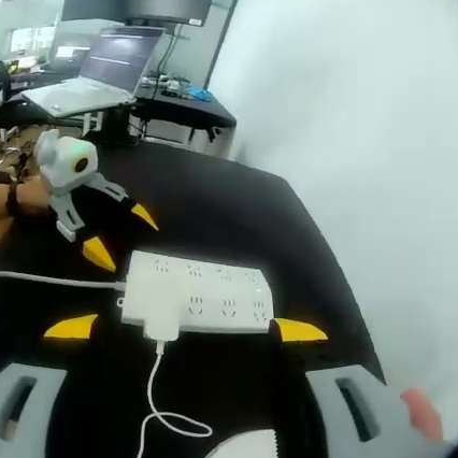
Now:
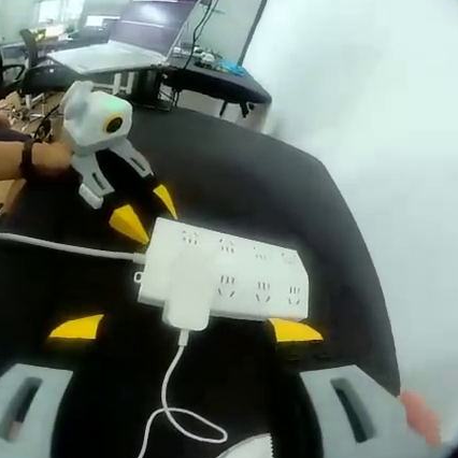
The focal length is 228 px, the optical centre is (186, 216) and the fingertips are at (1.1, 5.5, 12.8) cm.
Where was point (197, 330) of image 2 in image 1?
[172, 340]
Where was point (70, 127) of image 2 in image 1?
[44, 171]
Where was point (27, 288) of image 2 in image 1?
[24, 317]
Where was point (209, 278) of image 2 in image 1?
[179, 300]
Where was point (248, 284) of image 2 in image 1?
[215, 302]
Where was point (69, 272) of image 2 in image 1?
[59, 301]
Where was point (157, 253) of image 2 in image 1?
[135, 281]
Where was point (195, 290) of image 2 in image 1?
[167, 311]
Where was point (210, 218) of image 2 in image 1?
[179, 247]
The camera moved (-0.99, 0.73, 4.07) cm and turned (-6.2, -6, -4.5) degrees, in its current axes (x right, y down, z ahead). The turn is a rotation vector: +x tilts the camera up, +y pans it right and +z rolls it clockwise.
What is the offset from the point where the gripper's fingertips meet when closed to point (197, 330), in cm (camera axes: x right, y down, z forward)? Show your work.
In image 1: (172, 340)
Lens distortion: too large to triangulate
Depth by eye ≈ 15.2 cm
Right of the camera ≈ 0.8 cm
Down from the camera ≈ 8.4 cm
Offset = (right, down, depth) − fingertips = (0.8, 8.4, 15.2) − (1.1, 5.5, 12.8) = (-0.3, 2.9, 2.4) cm
If I closed now, would that point be between the fingertips? no
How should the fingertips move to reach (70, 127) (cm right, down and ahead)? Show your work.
In image 1: (44, 171)
Lens distortion: too large to triangulate
Depth by eye ≈ 22.0 cm
Right of the camera ≈ -13.1 cm
Down from the camera ≈ -10.1 cm
Offset = (right, down, depth) − fingertips = (-13.1, -10.1, 22.0) − (1.1, 5.5, 12.8) = (-14.2, -15.6, 9.2) cm
If I closed now, would that point be between the fingertips? no
